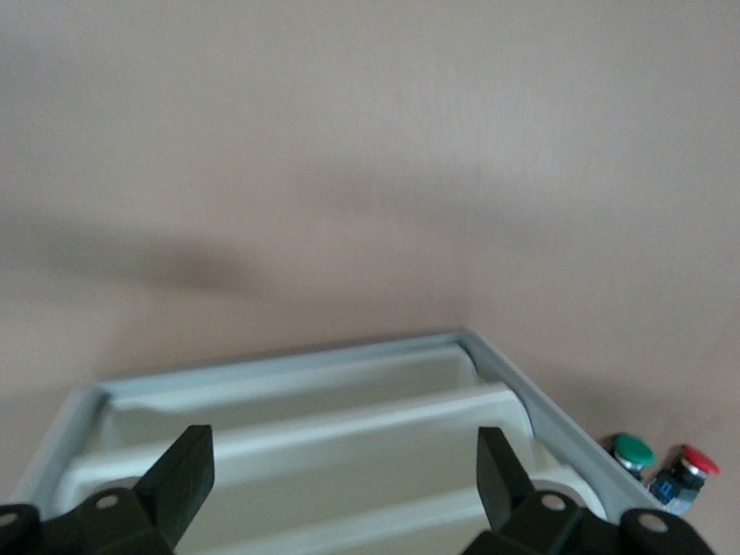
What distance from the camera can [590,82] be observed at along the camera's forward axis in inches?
12.46

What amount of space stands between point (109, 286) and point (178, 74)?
0.438 ft

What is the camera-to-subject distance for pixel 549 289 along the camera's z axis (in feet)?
1.223

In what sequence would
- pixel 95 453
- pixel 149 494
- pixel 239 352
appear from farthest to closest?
pixel 239 352, pixel 95 453, pixel 149 494

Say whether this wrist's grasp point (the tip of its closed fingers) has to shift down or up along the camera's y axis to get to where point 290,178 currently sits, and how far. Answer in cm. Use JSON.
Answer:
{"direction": "up", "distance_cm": 12.8}

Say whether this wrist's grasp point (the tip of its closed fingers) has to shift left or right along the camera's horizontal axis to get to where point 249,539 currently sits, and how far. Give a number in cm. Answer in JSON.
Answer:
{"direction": "left", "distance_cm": 4.8}

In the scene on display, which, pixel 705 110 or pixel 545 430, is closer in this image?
pixel 545 430

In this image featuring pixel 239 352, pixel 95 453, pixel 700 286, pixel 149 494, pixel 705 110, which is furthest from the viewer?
pixel 700 286

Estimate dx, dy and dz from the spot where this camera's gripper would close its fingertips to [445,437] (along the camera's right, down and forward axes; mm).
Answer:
(54, 32, 107)

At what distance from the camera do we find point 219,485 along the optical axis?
9.29 inches

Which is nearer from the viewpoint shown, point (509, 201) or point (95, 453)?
point (95, 453)

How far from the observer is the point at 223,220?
0.922ft

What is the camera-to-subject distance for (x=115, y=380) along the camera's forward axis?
29.5 centimetres

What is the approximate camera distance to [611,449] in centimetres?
46.7

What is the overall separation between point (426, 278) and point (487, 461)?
0.679 ft

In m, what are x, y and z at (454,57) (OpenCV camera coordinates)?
(0.052, -0.144, 0.285)

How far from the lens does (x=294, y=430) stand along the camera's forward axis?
9.88 inches

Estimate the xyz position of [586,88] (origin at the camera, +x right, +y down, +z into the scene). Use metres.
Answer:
(0.152, -0.139, 0.317)

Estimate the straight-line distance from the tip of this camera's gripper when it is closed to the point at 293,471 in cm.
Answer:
9.8

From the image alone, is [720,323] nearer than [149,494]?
No

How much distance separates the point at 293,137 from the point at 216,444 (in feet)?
0.602

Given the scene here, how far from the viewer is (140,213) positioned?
10.48 inches

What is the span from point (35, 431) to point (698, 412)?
620 mm

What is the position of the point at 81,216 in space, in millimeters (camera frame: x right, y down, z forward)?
(-170, -38, 258)

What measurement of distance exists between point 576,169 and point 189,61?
0.902 ft

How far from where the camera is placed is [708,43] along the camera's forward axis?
33.2cm

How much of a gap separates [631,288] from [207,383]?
36.2cm
